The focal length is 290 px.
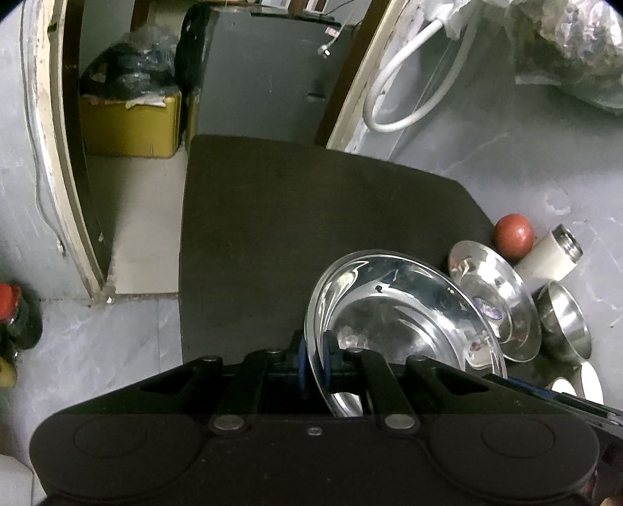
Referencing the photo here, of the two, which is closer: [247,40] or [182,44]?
[247,40]

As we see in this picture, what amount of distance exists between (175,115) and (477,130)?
52.45 inches

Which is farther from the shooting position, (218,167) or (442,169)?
(442,169)

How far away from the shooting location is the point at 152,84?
1.011 m

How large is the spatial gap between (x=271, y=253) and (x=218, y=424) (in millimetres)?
191

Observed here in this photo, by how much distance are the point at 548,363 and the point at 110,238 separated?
54.79 inches

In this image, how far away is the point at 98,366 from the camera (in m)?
0.724

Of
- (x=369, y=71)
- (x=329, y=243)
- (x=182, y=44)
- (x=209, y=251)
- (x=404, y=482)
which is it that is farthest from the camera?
(x=182, y=44)

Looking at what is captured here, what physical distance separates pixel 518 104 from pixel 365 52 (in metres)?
0.365

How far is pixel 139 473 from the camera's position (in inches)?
1.49

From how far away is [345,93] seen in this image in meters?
0.633

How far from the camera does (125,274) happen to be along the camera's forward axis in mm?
941

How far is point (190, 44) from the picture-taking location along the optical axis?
96.3 centimetres

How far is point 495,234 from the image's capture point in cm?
39.6

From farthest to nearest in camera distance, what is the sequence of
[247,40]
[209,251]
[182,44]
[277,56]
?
[182,44] → [277,56] → [247,40] → [209,251]

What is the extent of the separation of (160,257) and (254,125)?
623 mm

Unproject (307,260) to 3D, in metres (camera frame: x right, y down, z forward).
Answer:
(-0.005, -0.007, 0.250)

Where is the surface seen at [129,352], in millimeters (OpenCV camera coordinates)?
(-613, 281, 798)

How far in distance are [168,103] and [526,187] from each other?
1.435 meters

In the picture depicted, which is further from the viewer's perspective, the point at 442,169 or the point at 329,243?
the point at 442,169

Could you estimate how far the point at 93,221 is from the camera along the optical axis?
0.736 m

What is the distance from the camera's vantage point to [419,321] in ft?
0.698

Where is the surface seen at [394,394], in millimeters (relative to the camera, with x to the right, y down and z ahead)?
(22, 35, 74)
